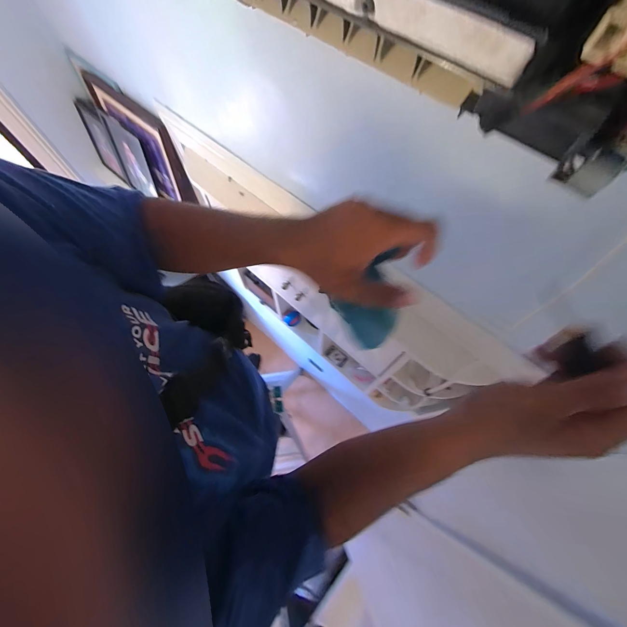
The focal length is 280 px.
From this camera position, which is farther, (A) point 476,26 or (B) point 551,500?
(B) point 551,500

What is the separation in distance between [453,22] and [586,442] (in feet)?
0.969

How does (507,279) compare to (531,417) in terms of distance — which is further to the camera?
(507,279)

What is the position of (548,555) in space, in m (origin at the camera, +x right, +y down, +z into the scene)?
(0.472, 0.488, 0.569)

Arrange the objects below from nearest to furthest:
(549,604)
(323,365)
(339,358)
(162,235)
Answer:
(162,235) → (549,604) → (339,358) → (323,365)

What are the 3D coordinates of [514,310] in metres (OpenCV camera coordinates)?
(0.353, -0.005, 0.496)

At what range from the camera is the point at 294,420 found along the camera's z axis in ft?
7.051

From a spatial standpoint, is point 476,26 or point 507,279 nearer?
point 476,26

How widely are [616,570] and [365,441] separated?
20.44 inches

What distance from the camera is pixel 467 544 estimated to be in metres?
0.723

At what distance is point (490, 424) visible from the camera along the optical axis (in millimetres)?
249

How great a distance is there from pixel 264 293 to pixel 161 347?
37.66 inches

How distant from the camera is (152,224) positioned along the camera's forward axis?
342mm

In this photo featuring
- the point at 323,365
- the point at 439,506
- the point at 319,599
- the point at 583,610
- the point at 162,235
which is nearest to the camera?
the point at 162,235

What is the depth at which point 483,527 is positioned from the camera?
75.3 centimetres

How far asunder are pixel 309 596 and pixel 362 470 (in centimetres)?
170.1

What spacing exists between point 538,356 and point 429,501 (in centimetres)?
100.5

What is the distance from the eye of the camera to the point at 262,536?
34.4 centimetres

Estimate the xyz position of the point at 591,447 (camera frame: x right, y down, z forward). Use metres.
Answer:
(0.204, 0.098, 0.208)

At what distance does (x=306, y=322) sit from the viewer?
4.237 feet

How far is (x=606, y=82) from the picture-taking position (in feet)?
0.492

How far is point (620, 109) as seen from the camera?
0.153 meters

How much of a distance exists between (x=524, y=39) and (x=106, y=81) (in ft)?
4.626
